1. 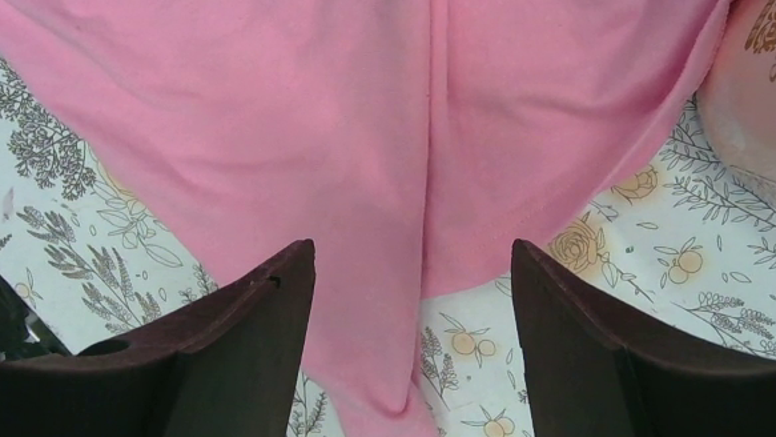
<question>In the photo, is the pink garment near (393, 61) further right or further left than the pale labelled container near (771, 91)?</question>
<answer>Left</answer>
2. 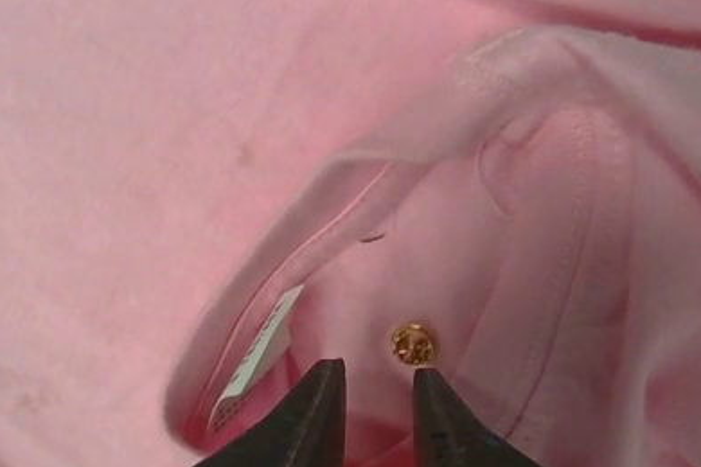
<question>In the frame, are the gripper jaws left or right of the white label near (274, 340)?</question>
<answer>Right</answer>
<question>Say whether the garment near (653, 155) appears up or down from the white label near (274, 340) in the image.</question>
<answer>Up</answer>
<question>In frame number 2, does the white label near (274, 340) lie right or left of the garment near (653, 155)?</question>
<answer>Left</answer>
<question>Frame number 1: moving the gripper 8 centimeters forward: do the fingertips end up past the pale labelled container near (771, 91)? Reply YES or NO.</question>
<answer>YES</answer>
